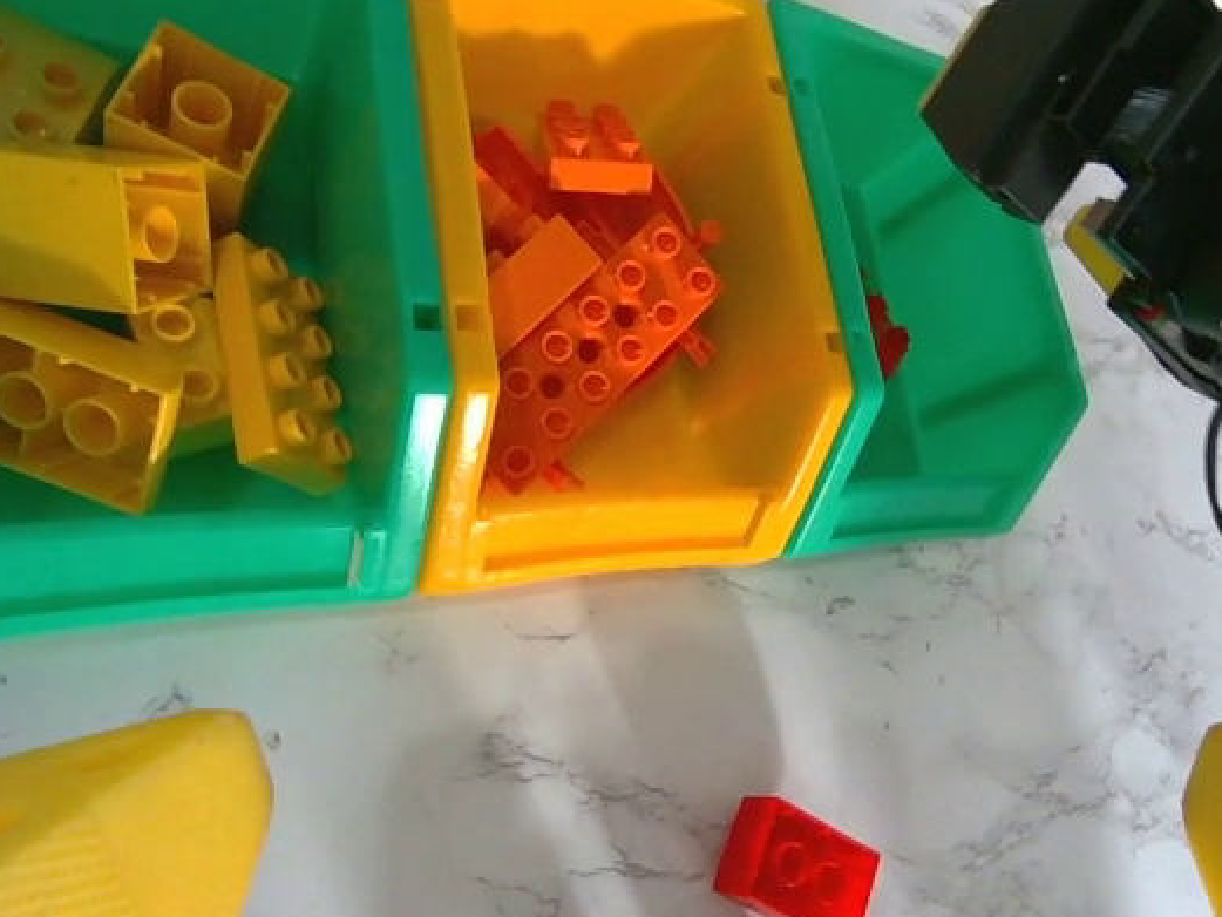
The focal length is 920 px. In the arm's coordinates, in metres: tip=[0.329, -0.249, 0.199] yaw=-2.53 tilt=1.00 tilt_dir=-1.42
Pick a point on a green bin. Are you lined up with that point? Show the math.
Green bin: pixel (946, 446)
Going straight down, the gripper lands at: (320, 780)
Gap right in the image: about 0.226 m
Gap up in the image: about 0.139 m
Image right, in the arm's axes = (cos(yaw), sin(yaw)) = (cos(-2.53), sin(-2.53)) = (-0.819, -0.574)
Image up, in the arm's axes = (-sin(yaw), cos(yaw)) = (0.574, -0.819)
Move = gap right * image right + gap up * image up = 0.226 * (-0.819, -0.574) + 0.139 * (0.574, -0.819) = (-0.105, -0.244) m
Goal = tip + move = (0.329, -0.249) + (-0.105, -0.244) = (0.224, -0.493) m
Distance to move = sqrt((-0.105)^2 + (-0.244)^2) = 0.266 m
Lined up (within 0.02 m)? 0.266 >= 0.02, so no
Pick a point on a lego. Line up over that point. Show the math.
Lego: pixel (791, 868)
Going straight down, the gripper lands at: (320, 780)
Gap right in the image: about 0.140 m
Gap up in the image: about -0.024 m
Image right, in the arm's axes = (cos(yaw), sin(yaw)) = (cos(-2.53), sin(-2.53)) = (-0.819, -0.574)
Image up, in the arm's axes = (-sin(yaw), cos(yaw)) = (0.574, -0.819)
Move = gap right * image right + gap up * image up = 0.140 * (-0.819, -0.574) + (-0.024) * (0.574, -0.819) = (-0.128, -0.061) m
Goal = tip + move = (0.329, -0.249) + (-0.128, -0.061) = (0.201, -0.310) m
Distance to move = sqrt((-0.128)^2 + (-0.061)^2) = 0.142 m
Lined up already (within 0.02 m)? 0.142 >= 0.02, so no
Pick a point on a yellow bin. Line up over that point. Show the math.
Yellow bin: pixel (535, 15)
Going straight down, the gripper lands at: (320, 780)
Gap right in the image: about 0.016 m
Gap up in the image: about 0.217 m
Image right, in the arm's axes = (cos(yaw), sin(yaw)) = (cos(-2.53), sin(-2.53)) = (-0.819, -0.574)
Image up, in the arm's axes = (-sin(yaw), cos(yaw)) = (0.574, -0.819)
Move = gap right * image right + gap up * image up = 0.016 * (-0.819, -0.574) + 0.217 * (0.574, -0.819) = (0.111, -0.187) m
Goal = tip + move = (0.329, -0.249) + (0.111, -0.187) = (0.440, -0.436) m
Distance to move = sqrt(0.111^2 + (-0.187)^2) = 0.217 m
Lined up already (within 0.02 m)? 0.217 >= 0.02, so no
